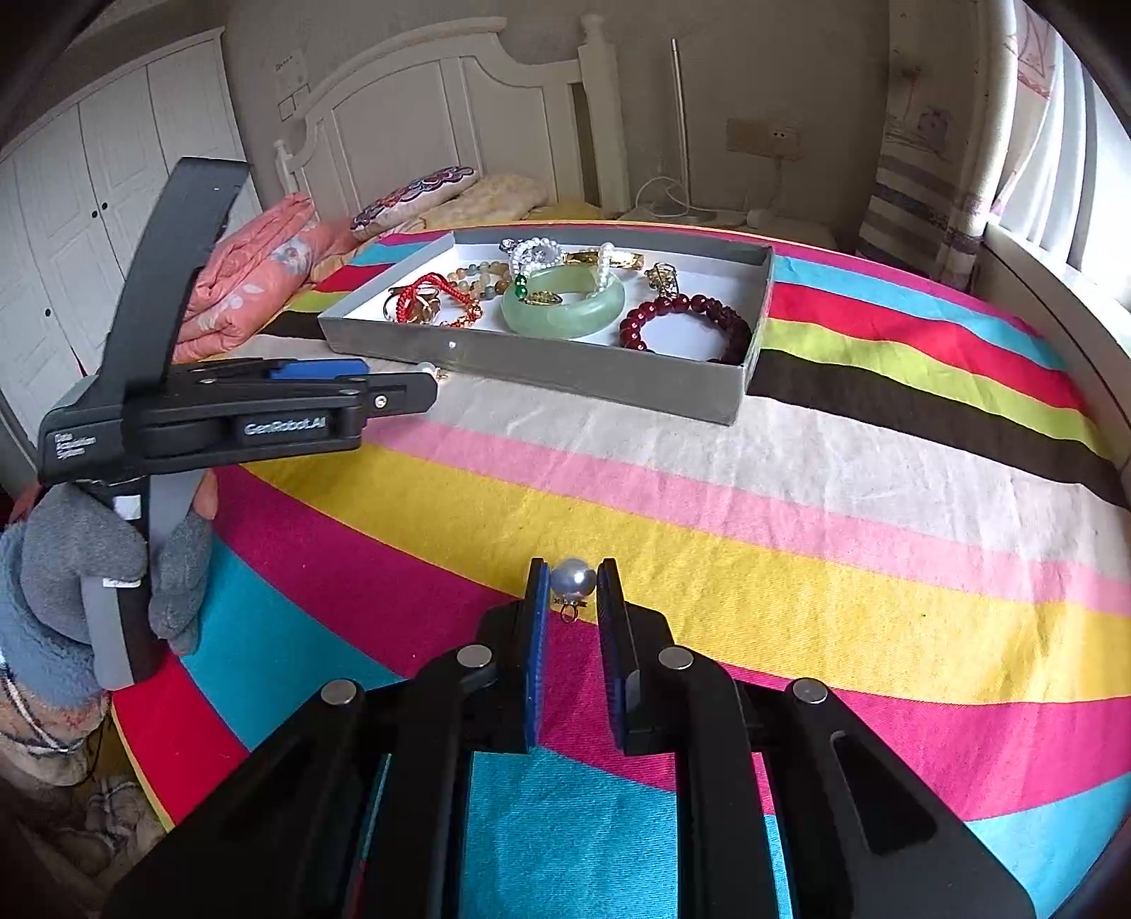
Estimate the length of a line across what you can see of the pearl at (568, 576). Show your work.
Actual size ≈ 1.2 cm
Edges: (557, 564), (587, 596)
Size in the image = √((587 − 557)² + (596 − 564)²) = 44 px
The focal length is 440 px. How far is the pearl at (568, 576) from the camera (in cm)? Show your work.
Depth = focal length × actual size ÷ size in the image = 440 × 1.2 ÷ 44 = 12.0 cm
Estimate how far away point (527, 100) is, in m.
0.85
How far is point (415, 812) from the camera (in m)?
0.04
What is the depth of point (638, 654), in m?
0.08
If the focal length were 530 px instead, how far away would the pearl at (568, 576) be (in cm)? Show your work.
Depth = focal length × actual size ÷ size in the image = 530 × 1.2 ÷ 44 = 14.5 cm
